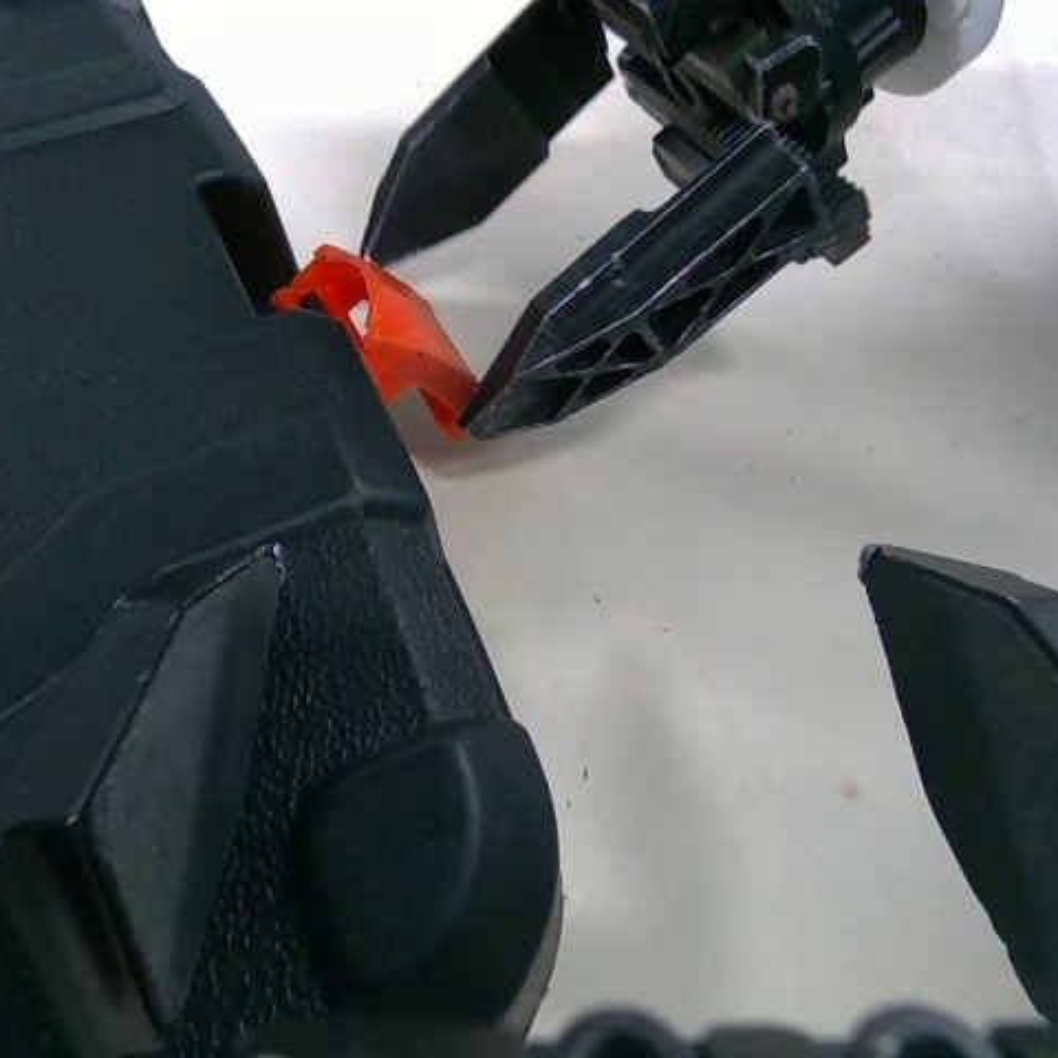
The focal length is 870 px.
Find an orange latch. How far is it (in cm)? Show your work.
Position in the image: (404, 347)
Opposite edges: (309, 267), (467, 405)
Apparent size = sqrt((467 - 309)^2 + (405 - 267)^2) = 210 px
Real size ≈ 3.8 cm
Distance = focal length * real size / apparent size = 870 * 3.8 / 210 = 15.7 cm
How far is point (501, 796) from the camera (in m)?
0.090
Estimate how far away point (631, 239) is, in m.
0.150
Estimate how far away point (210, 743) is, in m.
0.081
